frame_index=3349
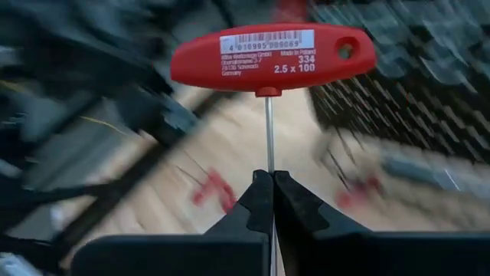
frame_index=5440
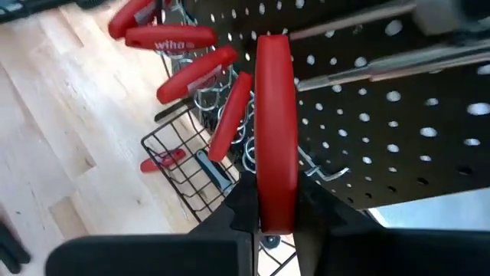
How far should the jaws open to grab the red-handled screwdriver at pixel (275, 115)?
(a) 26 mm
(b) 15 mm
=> b
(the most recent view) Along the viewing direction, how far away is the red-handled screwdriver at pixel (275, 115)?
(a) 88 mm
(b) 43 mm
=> a
